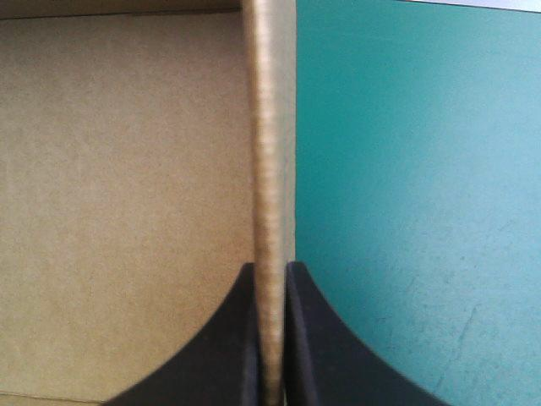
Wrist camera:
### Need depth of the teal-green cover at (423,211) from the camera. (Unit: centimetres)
34.6 cm

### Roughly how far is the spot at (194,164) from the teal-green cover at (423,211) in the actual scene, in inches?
9.5 in

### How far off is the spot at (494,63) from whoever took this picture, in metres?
0.382 m

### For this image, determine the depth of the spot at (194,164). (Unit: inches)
6.5 in

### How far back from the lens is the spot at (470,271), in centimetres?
31.7 cm

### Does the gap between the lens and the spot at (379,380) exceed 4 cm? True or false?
true

